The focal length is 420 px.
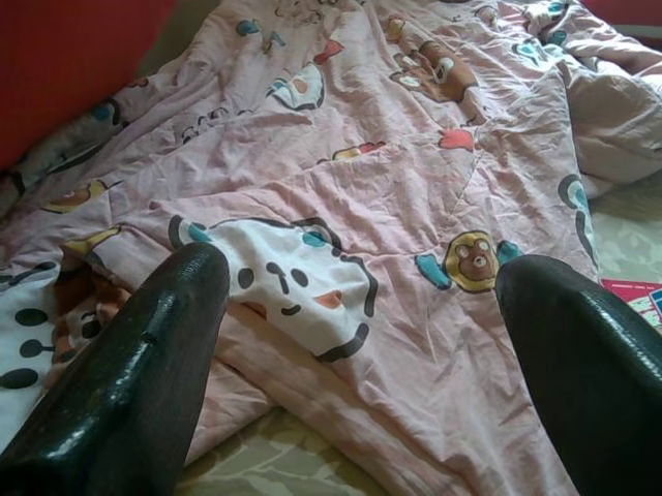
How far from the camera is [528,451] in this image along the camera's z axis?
33.8 centimetres

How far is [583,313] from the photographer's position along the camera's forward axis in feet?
0.23

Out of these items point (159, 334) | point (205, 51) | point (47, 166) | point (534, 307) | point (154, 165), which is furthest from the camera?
point (205, 51)

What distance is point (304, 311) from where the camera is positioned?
0.36 m

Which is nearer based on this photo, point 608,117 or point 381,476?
point 381,476

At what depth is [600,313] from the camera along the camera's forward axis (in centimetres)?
6.8

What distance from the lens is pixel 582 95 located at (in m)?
0.59

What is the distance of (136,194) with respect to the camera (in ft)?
1.63

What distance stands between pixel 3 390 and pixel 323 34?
85.2 cm

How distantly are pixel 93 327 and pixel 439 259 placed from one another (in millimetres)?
347

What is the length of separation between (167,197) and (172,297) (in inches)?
18.24

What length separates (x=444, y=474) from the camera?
1.065ft

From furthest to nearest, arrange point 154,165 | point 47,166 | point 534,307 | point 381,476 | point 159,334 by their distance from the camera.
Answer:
point 47,166, point 154,165, point 381,476, point 534,307, point 159,334

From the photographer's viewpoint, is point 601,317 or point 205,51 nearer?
point 601,317

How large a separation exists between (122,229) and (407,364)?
302mm

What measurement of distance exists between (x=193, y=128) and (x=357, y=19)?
524 millimetres

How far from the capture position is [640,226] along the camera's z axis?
1.873 ft

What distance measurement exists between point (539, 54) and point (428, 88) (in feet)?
1.01

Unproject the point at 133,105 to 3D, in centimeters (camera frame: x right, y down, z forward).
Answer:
(-32.4, -23.5, 67.7)

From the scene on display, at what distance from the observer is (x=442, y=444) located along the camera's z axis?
33.4 cm

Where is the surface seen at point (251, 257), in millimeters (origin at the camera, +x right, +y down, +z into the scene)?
(-76, 8, 398)

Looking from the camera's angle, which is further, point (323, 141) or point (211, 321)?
point (323, 141)

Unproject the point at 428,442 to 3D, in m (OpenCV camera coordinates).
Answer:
(0.078, 0.155, 0.333)
